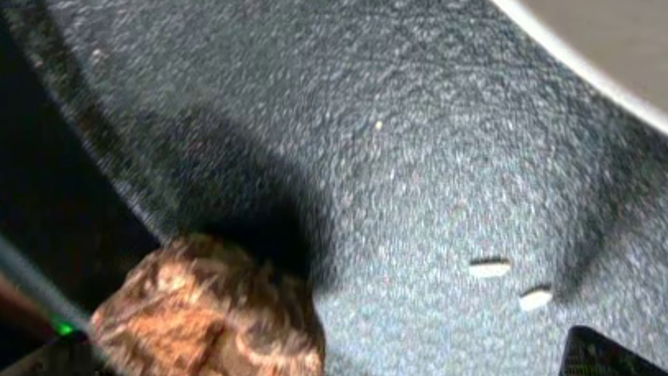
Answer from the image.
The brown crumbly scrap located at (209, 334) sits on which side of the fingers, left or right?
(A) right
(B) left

B

